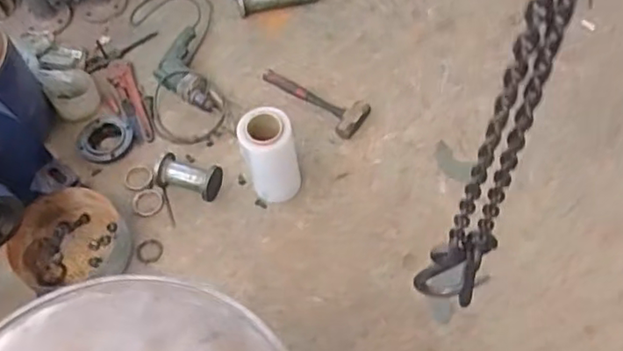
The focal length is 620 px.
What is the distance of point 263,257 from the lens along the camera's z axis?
57.52 inches

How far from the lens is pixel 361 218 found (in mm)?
1516

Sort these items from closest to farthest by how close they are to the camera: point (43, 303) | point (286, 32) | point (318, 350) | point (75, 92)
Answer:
point (43, 303), point (318, 350), point (75, 92), point (286, 32)

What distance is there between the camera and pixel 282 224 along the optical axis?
1510 millimetres

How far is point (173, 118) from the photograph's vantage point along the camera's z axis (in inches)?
66.04

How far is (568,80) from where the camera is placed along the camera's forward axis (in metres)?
1.66

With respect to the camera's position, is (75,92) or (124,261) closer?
(124,261)

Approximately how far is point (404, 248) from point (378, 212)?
4.68 inches

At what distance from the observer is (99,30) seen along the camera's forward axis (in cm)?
194.5

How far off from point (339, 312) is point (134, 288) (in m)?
0.73

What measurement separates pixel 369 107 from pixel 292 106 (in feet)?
0.69

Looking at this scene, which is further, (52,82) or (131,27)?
(131,27)

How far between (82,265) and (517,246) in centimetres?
101.4

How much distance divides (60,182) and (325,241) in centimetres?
70.5

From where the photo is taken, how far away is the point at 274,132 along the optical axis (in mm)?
1356

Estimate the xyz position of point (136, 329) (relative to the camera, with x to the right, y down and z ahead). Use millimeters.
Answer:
(-184, 162, 647)

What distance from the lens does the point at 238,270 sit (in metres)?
1.44

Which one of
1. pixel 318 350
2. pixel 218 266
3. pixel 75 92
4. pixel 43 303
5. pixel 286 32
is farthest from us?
pixel 286 32

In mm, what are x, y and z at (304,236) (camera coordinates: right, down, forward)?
(-16, 148, 1496)

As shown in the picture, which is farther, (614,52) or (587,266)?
(614,52)

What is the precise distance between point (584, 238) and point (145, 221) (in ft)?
3.42

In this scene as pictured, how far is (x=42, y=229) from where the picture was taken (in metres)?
1.51

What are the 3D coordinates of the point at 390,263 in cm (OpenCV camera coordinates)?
(18.5, 20.6, 143.5)
